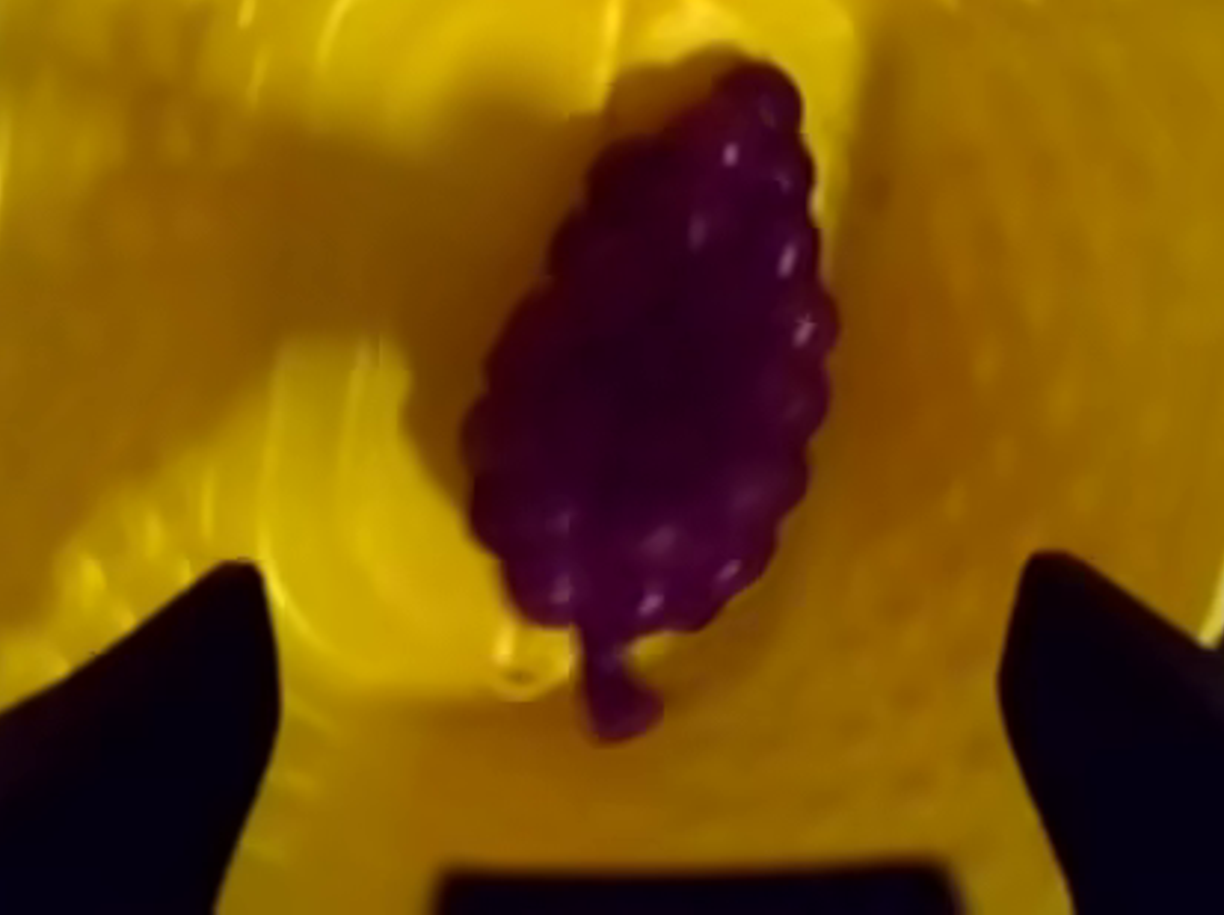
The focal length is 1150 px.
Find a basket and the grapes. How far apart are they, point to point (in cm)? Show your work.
Basket: pixel (155, 158), depth: about 18.5 cm
Grapes: pixel (656, 410), depth: about 23.4 cm
Offset across the image: about 9.9 cm
Depth offset = 23.4 - 18.5 = 4.9 cm
Total distance = sqrt(offset across the image^2 + depth offset^2) = sqrt(9.9^2 + 4.9^2) = 11.0 cm
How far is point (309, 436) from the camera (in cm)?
25.1
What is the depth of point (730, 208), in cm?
22.9
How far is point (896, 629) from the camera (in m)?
0.236
